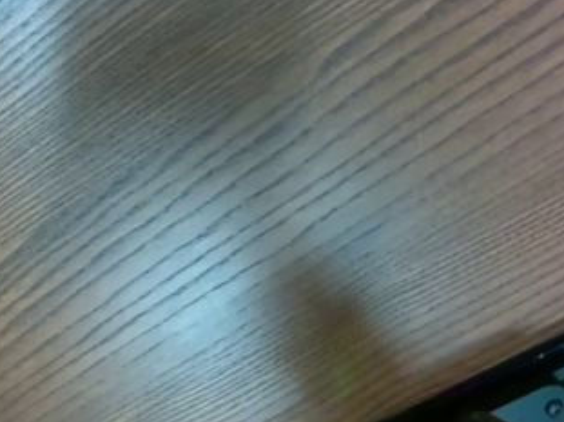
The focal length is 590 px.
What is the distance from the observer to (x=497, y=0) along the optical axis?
0.26m

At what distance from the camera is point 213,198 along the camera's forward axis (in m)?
0.27

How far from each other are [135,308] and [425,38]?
177 millimetres

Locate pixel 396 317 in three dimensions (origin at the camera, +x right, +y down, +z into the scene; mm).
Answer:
(57, 55, 317)

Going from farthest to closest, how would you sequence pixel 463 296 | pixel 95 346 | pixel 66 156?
pixel 463 296 → pixel 95 346 → pixel 66 156

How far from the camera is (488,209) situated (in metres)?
0.30

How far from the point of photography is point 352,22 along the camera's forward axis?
247mm

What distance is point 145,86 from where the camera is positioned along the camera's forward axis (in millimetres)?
238

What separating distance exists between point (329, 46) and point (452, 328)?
0.17 metres

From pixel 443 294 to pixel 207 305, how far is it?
0.394 feet

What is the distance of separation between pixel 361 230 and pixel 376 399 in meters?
0.11

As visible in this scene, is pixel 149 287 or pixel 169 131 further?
pixel 149 287

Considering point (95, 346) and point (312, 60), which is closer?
point (312, 60)

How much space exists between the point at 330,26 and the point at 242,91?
43 mm

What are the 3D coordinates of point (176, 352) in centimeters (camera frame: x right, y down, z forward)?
(-5.4, 7.3, 29.7)

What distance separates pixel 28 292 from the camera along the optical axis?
26.4 centimetres

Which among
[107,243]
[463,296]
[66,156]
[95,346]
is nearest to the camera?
[66,156]

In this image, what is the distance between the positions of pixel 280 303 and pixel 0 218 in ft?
0.46

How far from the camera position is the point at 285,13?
0.785 feet

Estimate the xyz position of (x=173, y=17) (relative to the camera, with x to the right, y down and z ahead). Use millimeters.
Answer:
(-43, -76, 229)

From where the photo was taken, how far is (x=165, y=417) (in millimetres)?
314

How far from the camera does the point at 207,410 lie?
31.7 centimetres

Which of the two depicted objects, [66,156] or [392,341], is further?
[392,341]
